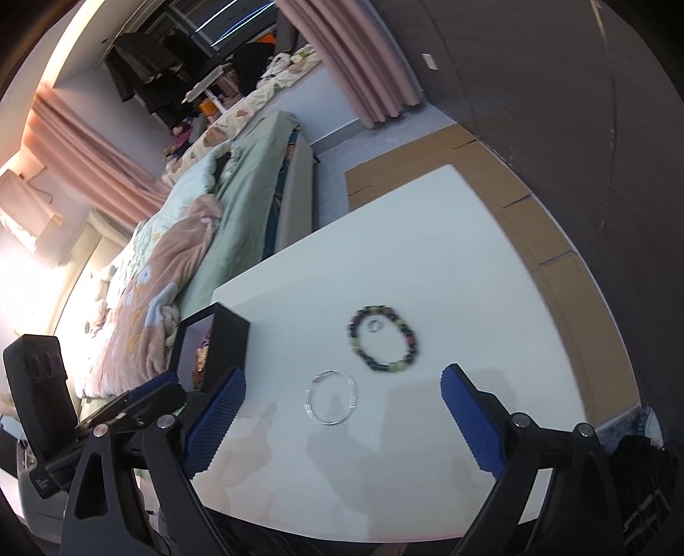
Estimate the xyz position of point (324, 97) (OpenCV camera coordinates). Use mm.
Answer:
(-111, -1256, 1351)

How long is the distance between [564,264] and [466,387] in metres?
0.724

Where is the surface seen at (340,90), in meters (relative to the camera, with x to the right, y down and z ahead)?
(-0.010, -1.283, 1.315)

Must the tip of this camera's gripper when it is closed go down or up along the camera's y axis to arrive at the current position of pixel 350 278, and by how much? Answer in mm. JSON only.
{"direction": "up", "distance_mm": 52}

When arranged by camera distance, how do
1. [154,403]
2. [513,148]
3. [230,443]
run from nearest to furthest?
[154,403], [230,443], [513,148]

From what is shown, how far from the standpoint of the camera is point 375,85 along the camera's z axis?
1.169 meters

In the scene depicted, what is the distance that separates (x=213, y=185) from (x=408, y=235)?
85.3cm

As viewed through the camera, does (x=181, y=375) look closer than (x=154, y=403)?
No

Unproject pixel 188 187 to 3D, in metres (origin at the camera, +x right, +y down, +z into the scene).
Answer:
(-0.596, -0.408, 0.838)

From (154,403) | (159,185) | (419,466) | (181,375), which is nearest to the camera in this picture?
(154,403)

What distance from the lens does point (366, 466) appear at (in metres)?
0.175

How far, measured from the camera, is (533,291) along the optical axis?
0.550 feet

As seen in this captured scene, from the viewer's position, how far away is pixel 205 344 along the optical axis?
1.109ft

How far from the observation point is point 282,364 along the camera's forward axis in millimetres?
279

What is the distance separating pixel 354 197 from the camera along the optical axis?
1182 millimetres

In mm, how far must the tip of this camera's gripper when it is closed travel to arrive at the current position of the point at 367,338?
112

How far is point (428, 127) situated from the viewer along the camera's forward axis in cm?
118.7

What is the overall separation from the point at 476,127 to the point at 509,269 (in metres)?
1.084

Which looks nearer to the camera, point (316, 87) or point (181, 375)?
point (181, 375)

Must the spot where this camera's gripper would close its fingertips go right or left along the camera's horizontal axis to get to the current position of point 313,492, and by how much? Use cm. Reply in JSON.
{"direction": "left", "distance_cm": 2.6}

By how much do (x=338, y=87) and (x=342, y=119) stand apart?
0.239 metres

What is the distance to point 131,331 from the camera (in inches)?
17.55

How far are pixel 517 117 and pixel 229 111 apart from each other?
5.556 ft

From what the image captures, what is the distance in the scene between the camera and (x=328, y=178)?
4.668 feet

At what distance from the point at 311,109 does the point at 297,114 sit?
9.8cm

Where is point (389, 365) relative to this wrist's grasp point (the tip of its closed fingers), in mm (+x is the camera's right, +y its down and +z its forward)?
(39, 24, 83)

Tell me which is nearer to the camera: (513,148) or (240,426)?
(240,426)
